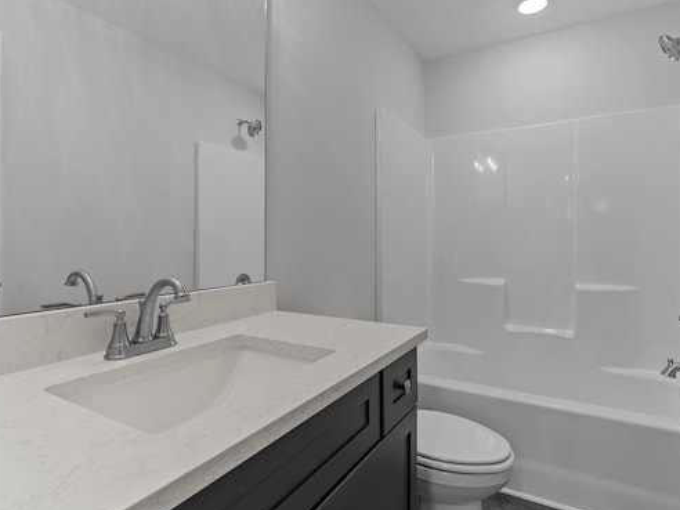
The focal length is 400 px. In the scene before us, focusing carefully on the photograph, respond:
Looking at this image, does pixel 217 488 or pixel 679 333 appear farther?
pixel 679 333

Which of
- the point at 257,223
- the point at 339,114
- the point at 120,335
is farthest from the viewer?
the point at 339,114

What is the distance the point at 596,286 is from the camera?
2.32 m

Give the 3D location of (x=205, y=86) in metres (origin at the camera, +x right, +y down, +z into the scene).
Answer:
(-0.42, -0.53, 1.26)

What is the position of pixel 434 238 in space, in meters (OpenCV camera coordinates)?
(0.69, -0.12, 2.85)

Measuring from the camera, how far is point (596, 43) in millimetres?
2338

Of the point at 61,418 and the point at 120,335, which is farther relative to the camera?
the point at 120,335

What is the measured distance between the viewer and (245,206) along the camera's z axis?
137 cm

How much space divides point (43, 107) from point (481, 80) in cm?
259

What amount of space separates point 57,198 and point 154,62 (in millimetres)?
468

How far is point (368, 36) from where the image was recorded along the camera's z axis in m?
2.13

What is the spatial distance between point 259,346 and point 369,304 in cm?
110

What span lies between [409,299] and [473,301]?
0.51 m

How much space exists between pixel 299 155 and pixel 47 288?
965 millimetres

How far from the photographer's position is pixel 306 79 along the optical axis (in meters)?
1.63

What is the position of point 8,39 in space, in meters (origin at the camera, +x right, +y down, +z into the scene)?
(-0.67, -0.44, 0.83)

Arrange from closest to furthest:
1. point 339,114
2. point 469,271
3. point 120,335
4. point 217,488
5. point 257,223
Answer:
point 217,488
point 120,335
point 257,223
point 339,114
point 469,271

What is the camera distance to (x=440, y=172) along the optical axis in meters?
2.82

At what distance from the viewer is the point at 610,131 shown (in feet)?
7.46

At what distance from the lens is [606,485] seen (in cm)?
162

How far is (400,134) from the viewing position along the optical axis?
2.42 meters

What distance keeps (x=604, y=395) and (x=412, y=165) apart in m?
1.77
